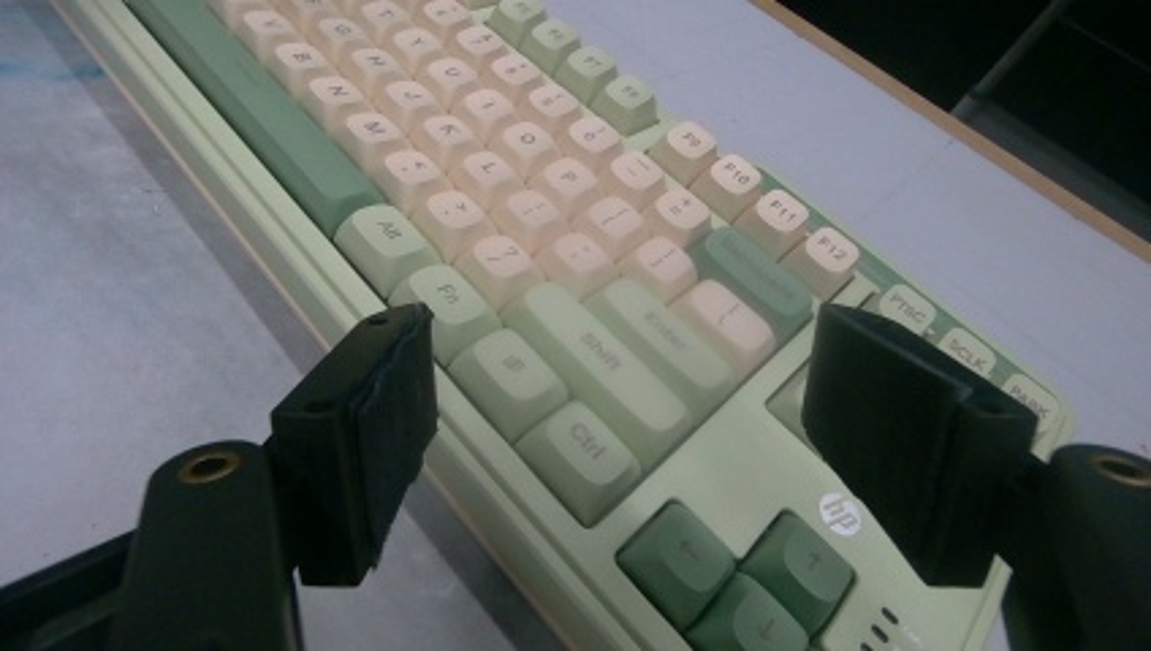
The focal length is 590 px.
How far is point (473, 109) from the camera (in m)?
0.182
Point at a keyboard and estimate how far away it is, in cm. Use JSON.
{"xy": [438, 158], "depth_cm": 16.9}
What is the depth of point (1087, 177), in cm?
130.2
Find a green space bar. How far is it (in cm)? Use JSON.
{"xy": [318, 172], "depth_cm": 15.1}
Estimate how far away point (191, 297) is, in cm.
15.0
